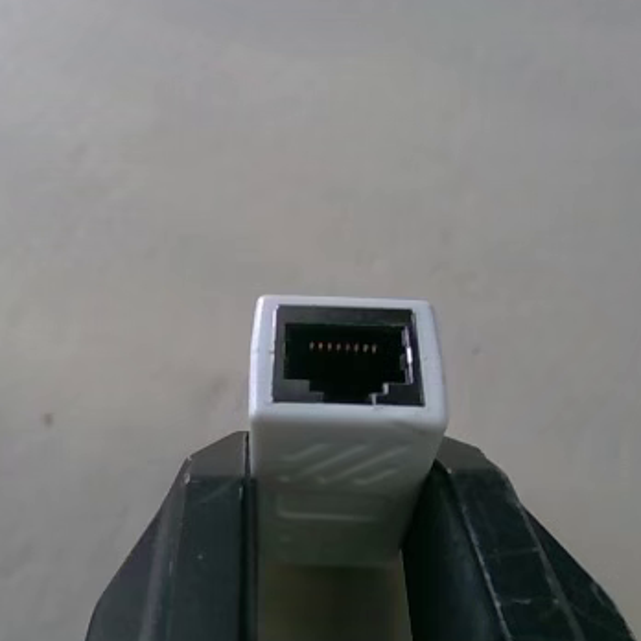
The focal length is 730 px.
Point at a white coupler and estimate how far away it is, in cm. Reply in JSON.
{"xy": [343, 433], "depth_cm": 7.8}
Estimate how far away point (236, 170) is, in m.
0.15
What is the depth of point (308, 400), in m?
0.08
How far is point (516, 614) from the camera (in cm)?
6.3
